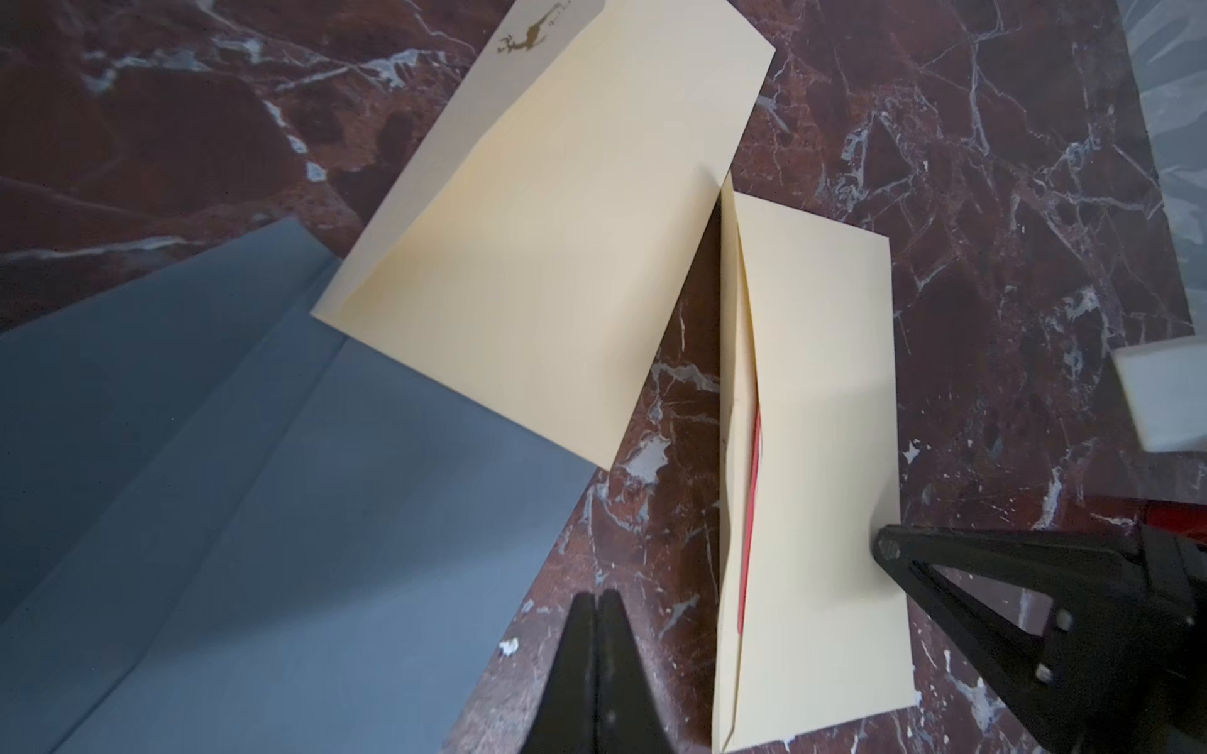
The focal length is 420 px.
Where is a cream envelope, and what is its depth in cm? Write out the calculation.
Pixel: (513, 273)
Edge pixels: (439, 116), (695, 249)
Apparent span = sqrt((695 - 439)^2 + (249 - 116)^2) = 288 px
Physical span: about 11.1 cm
Depth = focal length * physical span / apparent span = 420 * 11.1 / 288 = 16.2 cm
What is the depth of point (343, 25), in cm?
14.5
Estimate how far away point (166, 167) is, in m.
0.12
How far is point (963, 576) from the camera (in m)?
0.23
